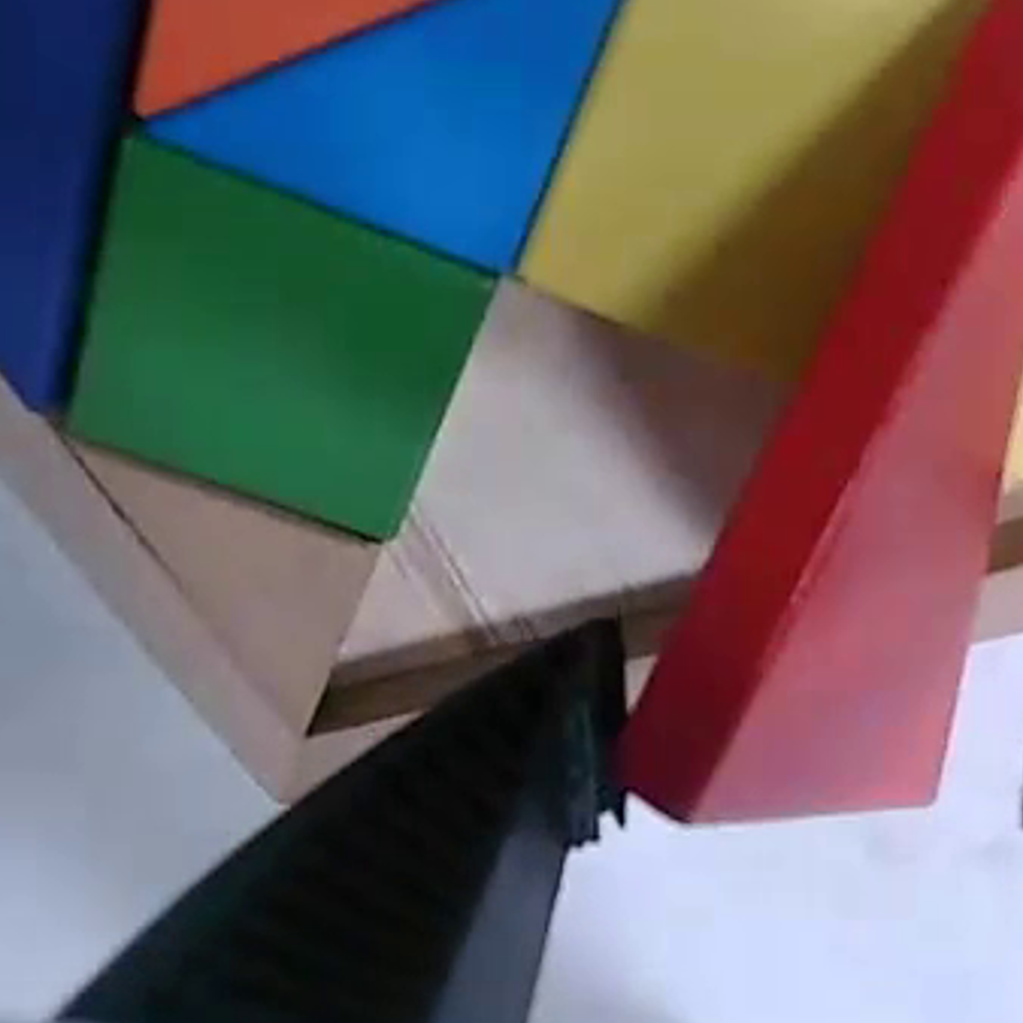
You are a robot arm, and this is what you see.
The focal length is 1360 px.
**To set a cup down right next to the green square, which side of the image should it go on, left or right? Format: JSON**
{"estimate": "left"}

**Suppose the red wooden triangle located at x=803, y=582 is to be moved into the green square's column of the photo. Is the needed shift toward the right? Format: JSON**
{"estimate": "no"}

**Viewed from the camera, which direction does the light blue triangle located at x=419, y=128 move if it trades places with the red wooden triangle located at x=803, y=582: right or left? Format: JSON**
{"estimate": "right"}

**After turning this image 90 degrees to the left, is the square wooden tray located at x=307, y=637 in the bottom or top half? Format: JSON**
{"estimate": "bottom"}

